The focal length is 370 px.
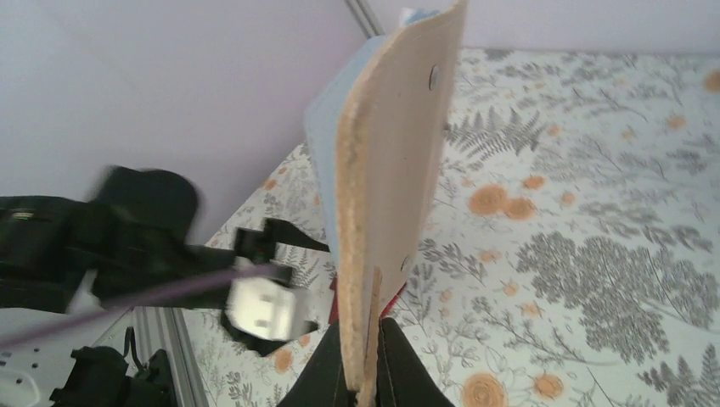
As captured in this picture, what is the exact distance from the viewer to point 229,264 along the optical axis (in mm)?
325

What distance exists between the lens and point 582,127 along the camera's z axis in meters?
0.432

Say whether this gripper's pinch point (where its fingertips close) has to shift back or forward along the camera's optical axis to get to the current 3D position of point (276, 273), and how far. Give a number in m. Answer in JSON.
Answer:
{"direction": "forward", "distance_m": 0.203}

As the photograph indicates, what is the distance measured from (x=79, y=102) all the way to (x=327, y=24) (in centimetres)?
48.4

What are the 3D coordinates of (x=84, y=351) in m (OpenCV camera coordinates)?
(-0.348, 0.182, 0.453)

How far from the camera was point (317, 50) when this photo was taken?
2.577 ft

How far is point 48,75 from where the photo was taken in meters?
0.567

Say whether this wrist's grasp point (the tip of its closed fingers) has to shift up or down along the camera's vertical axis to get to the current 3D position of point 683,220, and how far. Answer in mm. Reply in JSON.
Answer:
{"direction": "up", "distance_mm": 21}

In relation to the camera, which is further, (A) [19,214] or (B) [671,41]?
(B) [671,41]

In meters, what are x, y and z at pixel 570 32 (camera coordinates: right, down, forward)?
(0.289, -0.240, 0.498)

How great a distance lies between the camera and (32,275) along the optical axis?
24.6 centimetres

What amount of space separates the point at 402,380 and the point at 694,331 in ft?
1.086

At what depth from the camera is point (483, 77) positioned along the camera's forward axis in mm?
587

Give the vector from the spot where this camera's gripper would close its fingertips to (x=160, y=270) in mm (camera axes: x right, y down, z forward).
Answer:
(-157, 16, 184)

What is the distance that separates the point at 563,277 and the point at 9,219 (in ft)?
1.492

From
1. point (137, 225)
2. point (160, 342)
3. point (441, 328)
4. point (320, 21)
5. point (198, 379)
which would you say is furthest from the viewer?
point (320, 21)

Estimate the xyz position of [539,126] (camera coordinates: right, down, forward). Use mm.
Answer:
(229, -103, 467)

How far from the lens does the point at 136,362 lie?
24.63 inches

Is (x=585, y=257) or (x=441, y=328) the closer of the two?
(x=585, y=257)

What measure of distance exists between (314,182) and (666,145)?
501 millimetres

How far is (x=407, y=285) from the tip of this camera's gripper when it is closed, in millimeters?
348

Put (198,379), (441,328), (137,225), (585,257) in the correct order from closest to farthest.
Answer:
(137,225)
(585,257)
(441,328)
(198,379)

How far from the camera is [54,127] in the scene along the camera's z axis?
23.36 inches

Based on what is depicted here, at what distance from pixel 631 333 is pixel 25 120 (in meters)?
0.837

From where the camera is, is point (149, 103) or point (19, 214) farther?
point (149, 103)

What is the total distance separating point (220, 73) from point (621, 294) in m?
0.711

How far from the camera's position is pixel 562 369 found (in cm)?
30.3
